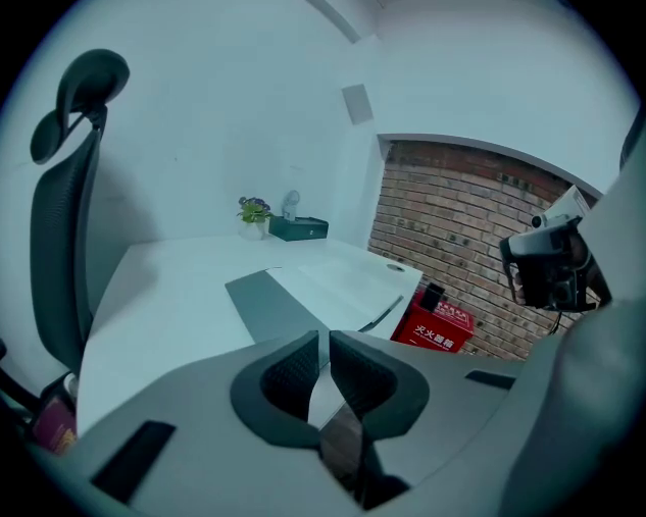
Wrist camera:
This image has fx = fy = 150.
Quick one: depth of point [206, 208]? 43.3 centimetres
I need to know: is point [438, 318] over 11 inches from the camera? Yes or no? yes
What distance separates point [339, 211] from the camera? 92.6 centimetres
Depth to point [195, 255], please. 32.2 centimetres
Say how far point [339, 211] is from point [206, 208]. 70.7 centimetres
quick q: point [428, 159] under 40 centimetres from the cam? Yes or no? no
